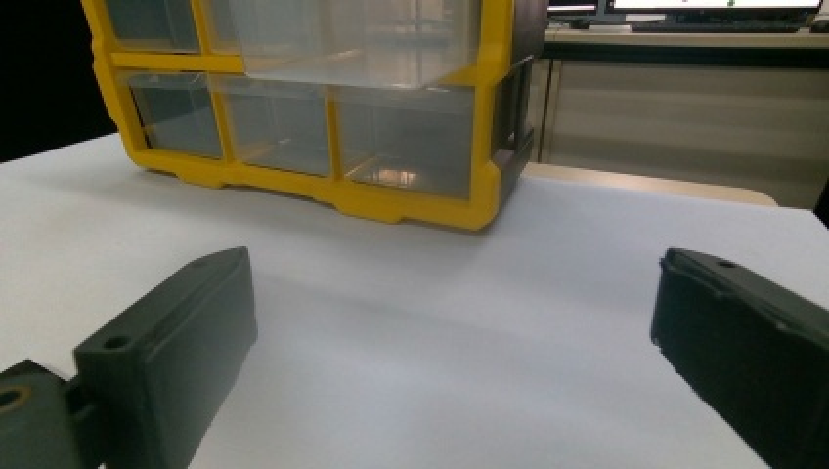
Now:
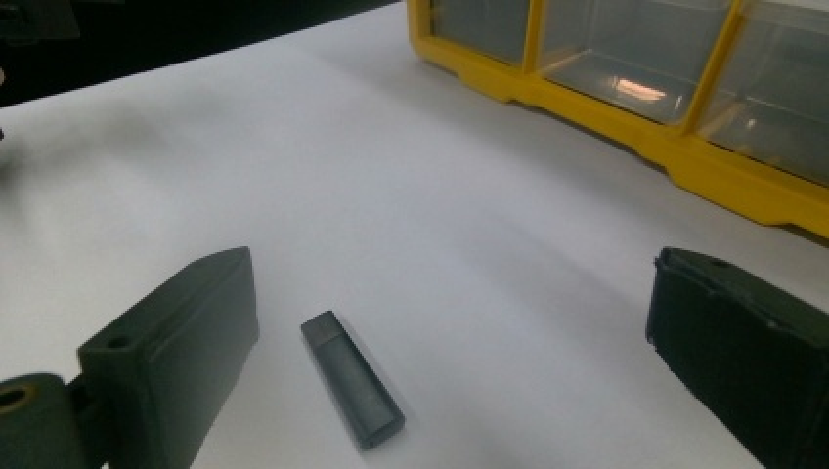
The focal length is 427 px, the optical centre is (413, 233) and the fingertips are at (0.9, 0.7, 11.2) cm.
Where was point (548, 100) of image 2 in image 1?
[248, 177]
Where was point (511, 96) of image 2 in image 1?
[221, 181]
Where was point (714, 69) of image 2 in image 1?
[334, 136]
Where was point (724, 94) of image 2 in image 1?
[357, 153]
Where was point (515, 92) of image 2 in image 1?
[223, 177]
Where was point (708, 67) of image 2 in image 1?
[329, 136]
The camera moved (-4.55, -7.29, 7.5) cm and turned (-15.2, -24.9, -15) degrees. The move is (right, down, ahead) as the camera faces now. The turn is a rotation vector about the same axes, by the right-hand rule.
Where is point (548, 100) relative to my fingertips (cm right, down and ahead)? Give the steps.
Match in image 1: (248, 177)
Lens distortion: small
Without the rotation = (248, 177) rotated by (15.2, 24.9, 15) degrees = (471, 43)
Shift in x = 471 − 548 = -77 px
Pixels from centre = 471 − 413 = 58 px
Depth = (focal length × move right − pixels from centre × move ahead) / shift = (427 × (-4.55) − 58 × 7.5) / (-77) = (-1942.85 − 435) / (-77) = -2377.85 / (-77) = 30.9 cm
Right of the camera = (x − centre x) × depth / focal length = (548 − 413) × 30.9 / 427 = 9.8 cm
Down from the camera = (y − centre y) × depth / focal length = (100 − 233) × 30.9 / 427 = -9.6 cm
From the fingertips = (right, down, depth) − fingertips = (9.8, -9.6, 30.9) − (0.9, 0.7, 11.2) = (8.9, -10.3, 19.7) cm
Between the fingers? no
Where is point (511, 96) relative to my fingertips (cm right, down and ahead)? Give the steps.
Match in image 1: (221, 181)
Lens distortion: small
Without the rotation = (221, 181) rotated by (15.2, 24.9, 15) degrees = (445, 44)
Shift in x = 445 − 511 = -66 px
Pixels from centre = 445 − 413 = 32 px
Depth = (focal length × move right − pixels from centre × move ahead) / shift = (427 × (-4.55) − 32 × 7.5) / (-66) = (-1942.85 − 240) / (-66) = -2182.85 / (-66) = 33.1 cm
Right of the camera = (x − centre x) × depth / focal length = (511 − 413) × 33.1 / 427 = 7.6 cm
Down from the camera = (y − centre y) × depth / focal length = (96 − 233) × 33.1 / 427 = -10.6 cm
From the fingertips = (right, down, depth) − fingertips = (7.6, -10.6, 33.1) − (0.9, 0.7, 11.2) = (6.7, -11.3, 21.9) cm
Between the fingers? no
